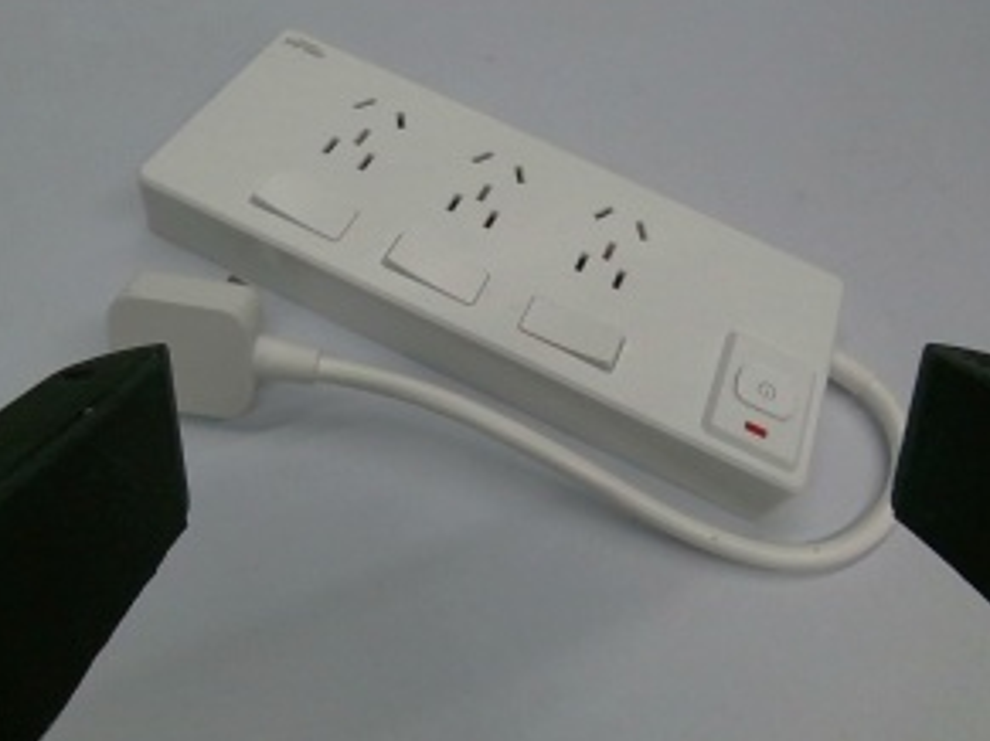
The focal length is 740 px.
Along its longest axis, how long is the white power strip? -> 20.9 cm.
